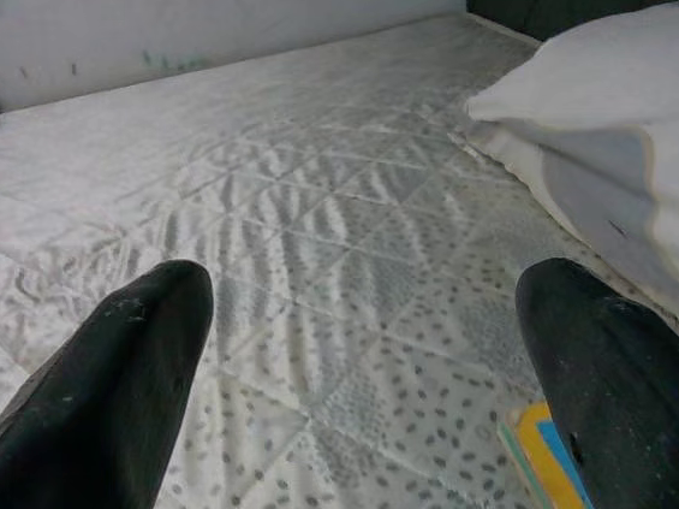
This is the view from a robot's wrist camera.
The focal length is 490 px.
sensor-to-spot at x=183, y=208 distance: 656 millimeters
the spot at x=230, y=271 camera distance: 524 millimeters
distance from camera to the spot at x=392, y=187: 615 millimeters
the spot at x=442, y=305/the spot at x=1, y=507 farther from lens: The spot at x=442, y=305
